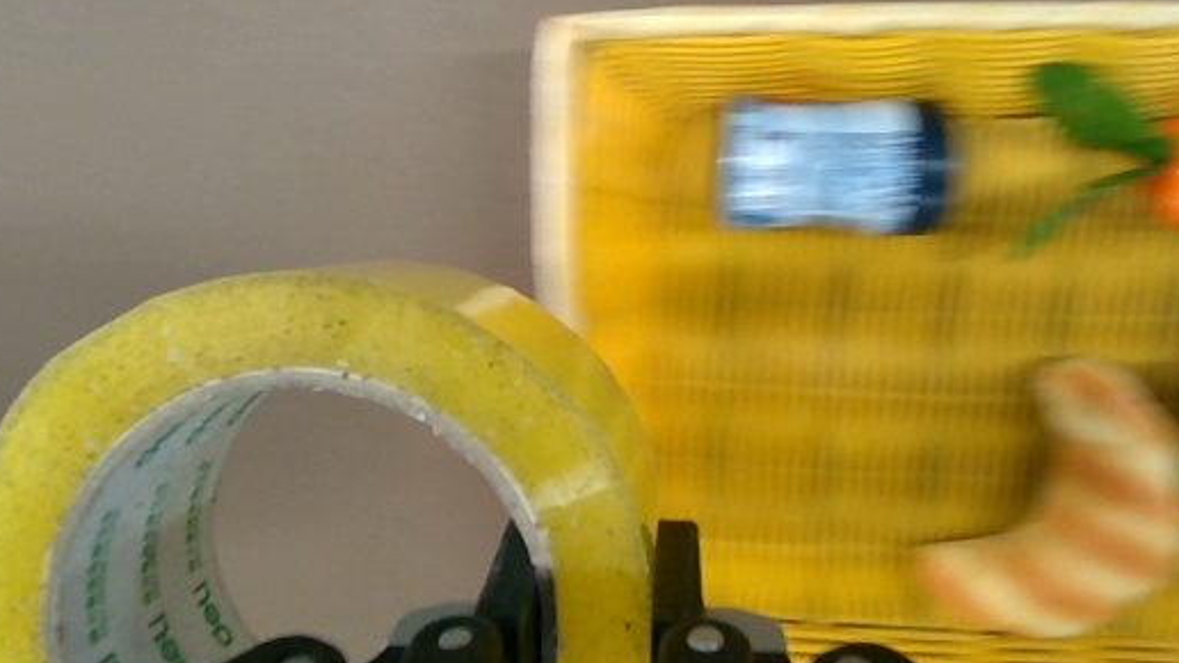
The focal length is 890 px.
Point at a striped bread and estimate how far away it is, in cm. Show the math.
Location: (1104, 533)
Opposite edges: (1004, 630), (1155, 399)
Apparent size = sqrt((1155 - 1004)^2 + (630 - 399)^2) = 276 px
Physical size: about 10.8 cm
Depth = focal length * physical size / apparent size = 890 * 10.8 / 276 = 34.8 cm
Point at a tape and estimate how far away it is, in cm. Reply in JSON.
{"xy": [83, 597], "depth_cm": 13.6}
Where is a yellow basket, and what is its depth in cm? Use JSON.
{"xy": [825, 380], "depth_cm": 36.1}
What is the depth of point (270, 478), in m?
0.39
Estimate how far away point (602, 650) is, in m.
0.13
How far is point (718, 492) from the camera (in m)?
0.37
